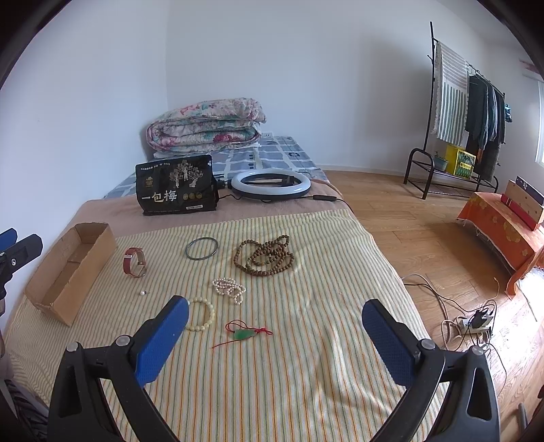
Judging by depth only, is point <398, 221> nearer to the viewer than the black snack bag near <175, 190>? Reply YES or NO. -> NO
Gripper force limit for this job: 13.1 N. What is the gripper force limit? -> 13.1 N
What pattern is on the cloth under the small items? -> Thin stripes
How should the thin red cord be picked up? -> Gently, without snagging or tangling it
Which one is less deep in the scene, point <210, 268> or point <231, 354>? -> point <231, 354>
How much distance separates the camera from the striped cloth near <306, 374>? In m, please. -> 0.217
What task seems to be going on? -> Picking up and sorting small jewelry-like items
